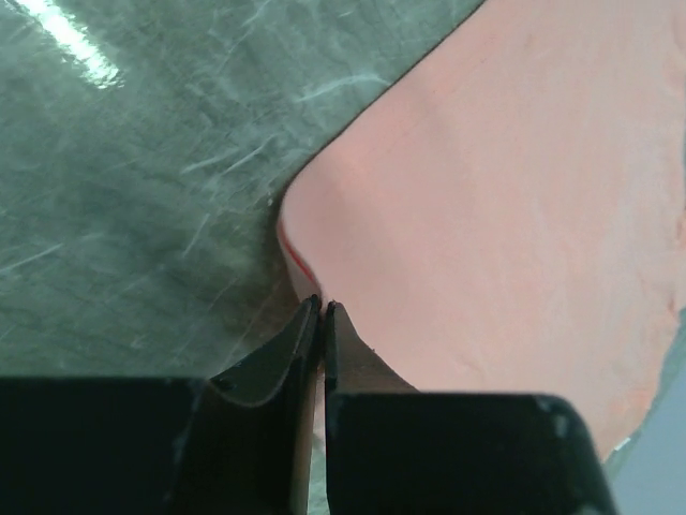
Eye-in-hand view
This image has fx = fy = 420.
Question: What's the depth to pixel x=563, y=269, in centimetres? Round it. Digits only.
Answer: 37

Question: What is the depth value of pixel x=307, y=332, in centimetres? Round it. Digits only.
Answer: 11

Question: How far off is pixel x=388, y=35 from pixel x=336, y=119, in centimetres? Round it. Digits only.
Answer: 5

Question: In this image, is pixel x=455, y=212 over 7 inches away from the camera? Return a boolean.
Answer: true

